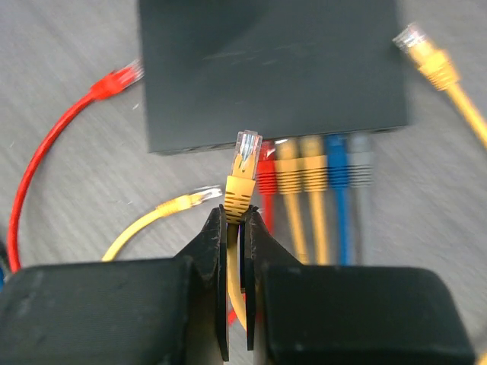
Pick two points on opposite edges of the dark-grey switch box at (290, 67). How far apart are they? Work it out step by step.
Actual size ≈ 15.1 cm
Opposite edges: (145, 77), (400, 60)
Size in pixels = sqrt((400 - 145)^2 + (77 - 60)^2) = 256 px
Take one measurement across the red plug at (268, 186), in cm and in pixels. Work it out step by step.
Actual size ≈ 1.2 cm
Opposite edges: (258, 188), (277, 186)
Size in pixels = sqrt((277 - 258)^2 + (188 - 186)^2) = 19 px
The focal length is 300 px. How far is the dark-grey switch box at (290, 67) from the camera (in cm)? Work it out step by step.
Depth = focal length * actual size / size in pixels = 300 * 15.1 / 256 = 17.7 cm
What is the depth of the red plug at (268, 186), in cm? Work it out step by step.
Depth = focal length * actual size / size in pixels = 300 * 1.2 / 19 = 18.9 cm
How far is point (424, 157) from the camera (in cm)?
19.0
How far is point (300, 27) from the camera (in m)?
0.174
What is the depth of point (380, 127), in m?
0.169
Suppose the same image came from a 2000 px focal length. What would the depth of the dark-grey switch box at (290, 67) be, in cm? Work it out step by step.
Depth = focal length * actual size / size in pixels = 2000 * 15.1 / 256 = 118.0 cm
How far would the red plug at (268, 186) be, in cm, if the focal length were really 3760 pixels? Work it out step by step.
Depth = focal length * actual size / size in pixels = 3760 * 1.2 / 19 = 237.5 cm
